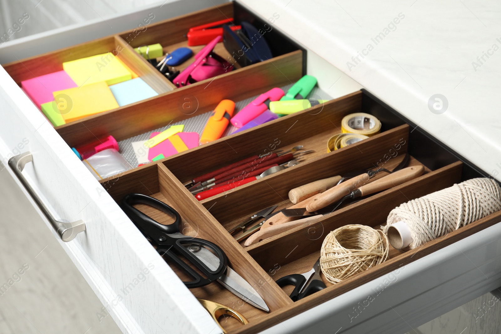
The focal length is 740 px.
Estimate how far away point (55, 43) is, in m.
1.083
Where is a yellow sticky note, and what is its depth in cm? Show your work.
Position in the image: (97, 70)
Edges: (62, 68), (130, 71)
Size in the image = √((130 − 62)² + (71 − 68)²) = 68 px
Physical size ≈ 9.7 cm
Distance from the camera = focal length × physical size / size in the image = 740 × 9.7 / 68 = 105.6 cm
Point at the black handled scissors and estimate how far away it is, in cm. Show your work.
Position in the image: (175, 241)
Edges: (125, 197), (218, 278)
Size in the image = √((218 − 125)² + (278 − 197)²) = 123 px
Physical size ≈ 13.0 cm
Distance from the camera = focal length × physical size / size in the image = 740 × 13.0 / 123 = 78.2 cm
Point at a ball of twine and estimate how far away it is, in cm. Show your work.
Position in the image: (352, 251)
Edges: (320, 265), (385, 236)
Size in the image = √((385 − 320)² + (265 − 236)²) = 71 px
Physical size ≈ 7.1 cm
Distance from the camera = focal length × physical size / size in the image = 740 × 7.1 / 71 = 74.0 cm
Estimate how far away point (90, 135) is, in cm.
92.7
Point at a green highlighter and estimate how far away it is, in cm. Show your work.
Position in the image: (293, 105)
Edges: (269, 108), (328, 100)
Size in the image = √((328 − 269)² + (108 − 100)²) = 60 px
Physical size ≈ 7.9 cm
Distance from the camera = focal length × physical size / size in the image = 740 × 7.9 / 60 = 97.4 cm
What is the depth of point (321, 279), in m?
0.756
